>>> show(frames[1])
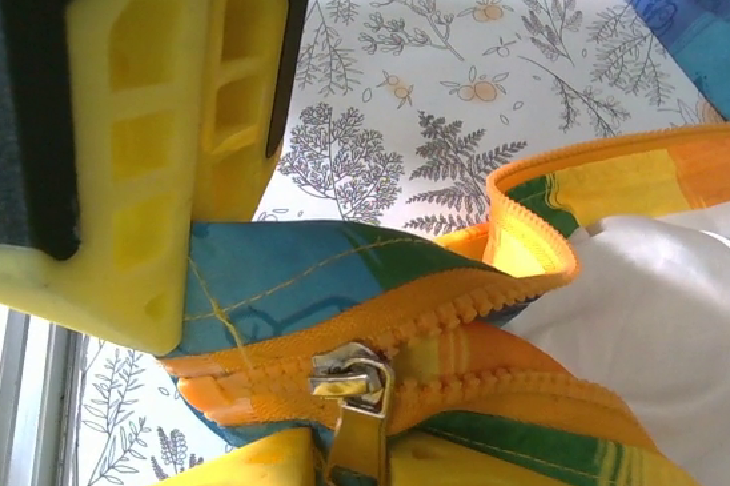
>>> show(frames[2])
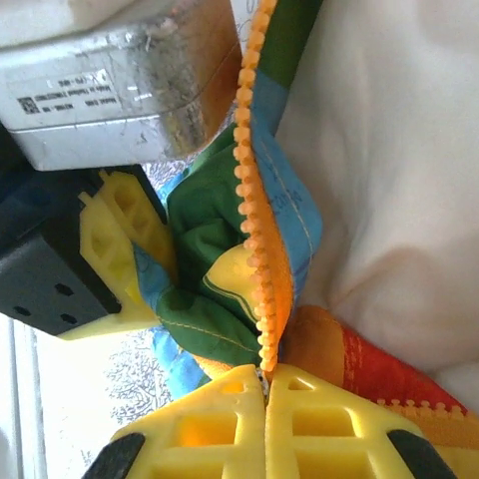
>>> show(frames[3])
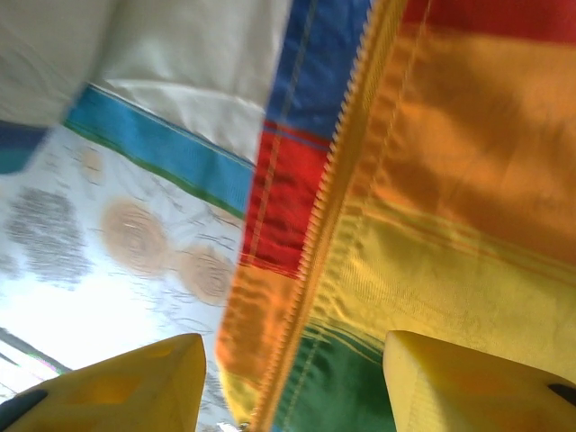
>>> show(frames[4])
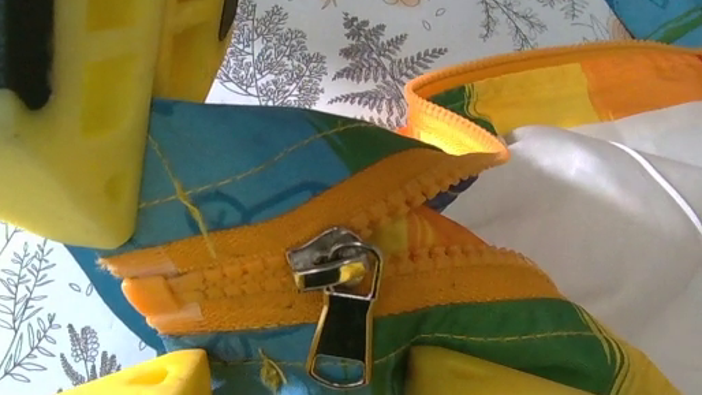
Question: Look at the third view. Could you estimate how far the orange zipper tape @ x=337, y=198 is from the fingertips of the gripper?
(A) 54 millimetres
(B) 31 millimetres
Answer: A

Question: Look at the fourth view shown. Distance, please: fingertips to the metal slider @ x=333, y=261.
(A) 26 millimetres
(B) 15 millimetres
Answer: A

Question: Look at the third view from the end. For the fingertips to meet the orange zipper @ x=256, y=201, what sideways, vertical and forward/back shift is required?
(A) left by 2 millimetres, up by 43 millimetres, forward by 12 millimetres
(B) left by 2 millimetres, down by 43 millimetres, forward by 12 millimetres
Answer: A

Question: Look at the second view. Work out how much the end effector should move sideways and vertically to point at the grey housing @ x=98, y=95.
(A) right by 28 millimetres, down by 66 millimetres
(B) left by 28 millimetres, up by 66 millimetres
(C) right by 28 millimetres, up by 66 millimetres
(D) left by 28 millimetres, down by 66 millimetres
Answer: B

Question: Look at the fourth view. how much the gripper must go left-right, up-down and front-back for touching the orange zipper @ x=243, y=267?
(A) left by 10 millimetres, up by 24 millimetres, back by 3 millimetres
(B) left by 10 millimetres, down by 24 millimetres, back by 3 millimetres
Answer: A

